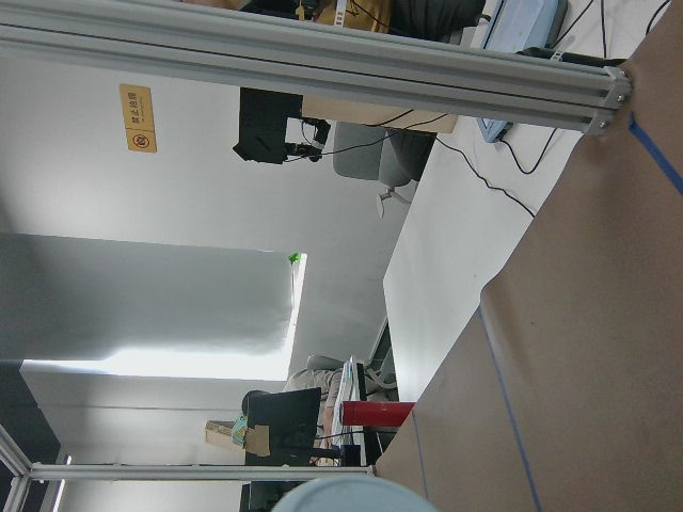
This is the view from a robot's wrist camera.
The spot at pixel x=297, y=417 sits 220.5 cm from the camera.
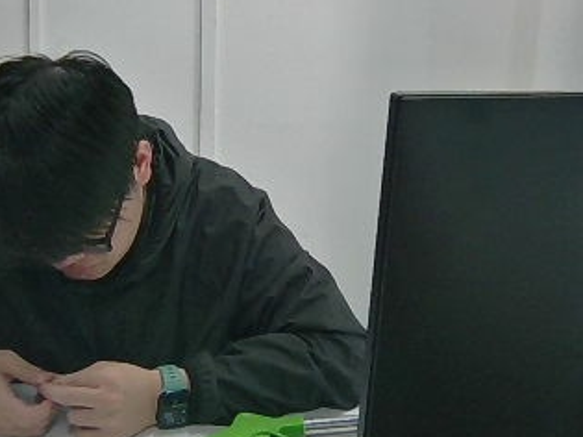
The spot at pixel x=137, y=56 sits 217.9 cm from the camera.
